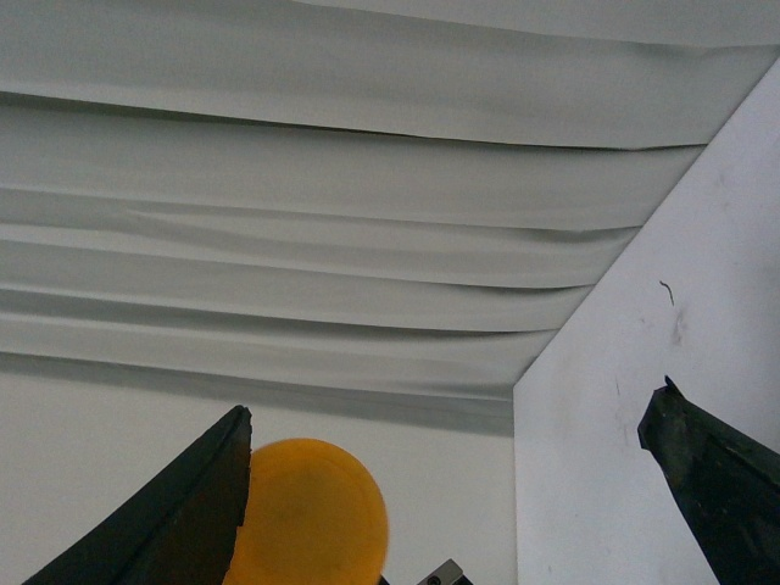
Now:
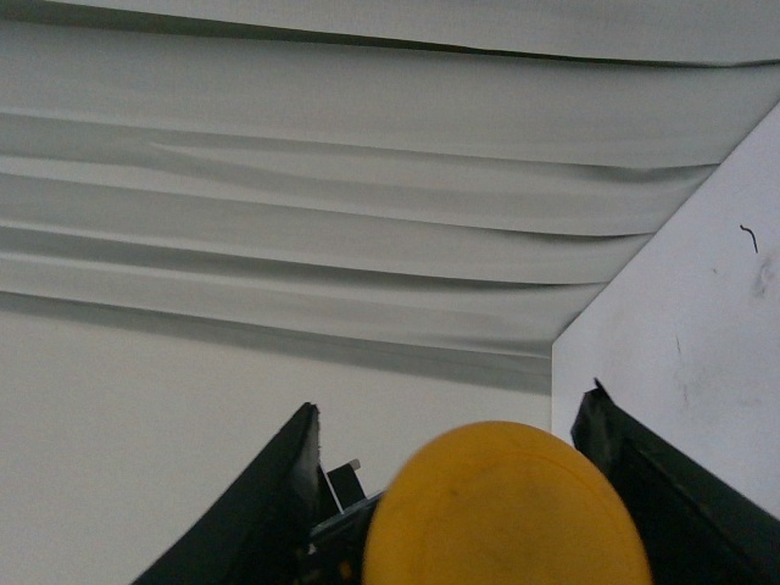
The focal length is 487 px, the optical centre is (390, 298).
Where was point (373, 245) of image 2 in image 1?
[340, 299]
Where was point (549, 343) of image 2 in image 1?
[510, 386]
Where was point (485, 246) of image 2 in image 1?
[443, 299]
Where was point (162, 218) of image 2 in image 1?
[139, 276]
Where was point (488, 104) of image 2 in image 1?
[435, 179]
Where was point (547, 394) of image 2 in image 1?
[511, 435]
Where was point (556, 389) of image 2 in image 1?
[518, 430]
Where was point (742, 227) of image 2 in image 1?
[661, 282]
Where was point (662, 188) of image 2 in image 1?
[595, 247]
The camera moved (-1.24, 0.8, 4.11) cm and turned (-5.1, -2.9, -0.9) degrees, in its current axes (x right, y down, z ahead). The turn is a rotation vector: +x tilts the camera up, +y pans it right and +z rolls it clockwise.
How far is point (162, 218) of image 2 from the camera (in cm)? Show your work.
Same point in image 1: (139, 276)
Lens distortion: small
Corrected for the turn = (139, 276) rotated by (5.1, 2.9, 0.9) degrees = (168, 230)
Disparity in y = 230 - 218 = 12 px
Pixels from centre = 230 - 298 = -68 px
Depth = (focal length × move down - pixels from centre × move ahead) / disparity = (487 × 0.8 - (-68) × 4.11) / 12 = (389.6 - (-279.48)) / 12 = 669.08 / 12 = 55.8 cm
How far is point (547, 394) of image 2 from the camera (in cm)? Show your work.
Same point in image 1: (511, 435)
Lens distortion: small
Corrected for the turn = (511, 435) rotated by (5.1, 2.9, 0.9) degrees = (533, 393)
Disparity in x = 533 - 547 = -14 px
Pixels from centre = 533 - 390 = 143 px
Depth = (focal length × move right - pixels from centre × move ahead) / disparity = (487 × (-1.24) - 143 × 4.11) / (-14) = (-603.88 - 587.73) / (-14) = -1191.61 / (-14) = 85.1 cm
